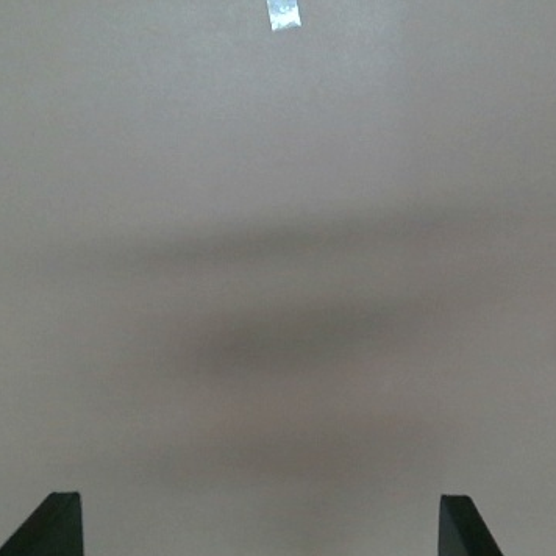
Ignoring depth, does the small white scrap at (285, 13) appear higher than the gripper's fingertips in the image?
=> yes
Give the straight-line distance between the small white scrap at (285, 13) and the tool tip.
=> roughly 0.429 meters
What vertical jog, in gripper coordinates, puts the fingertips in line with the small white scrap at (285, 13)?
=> up 0.249 meters
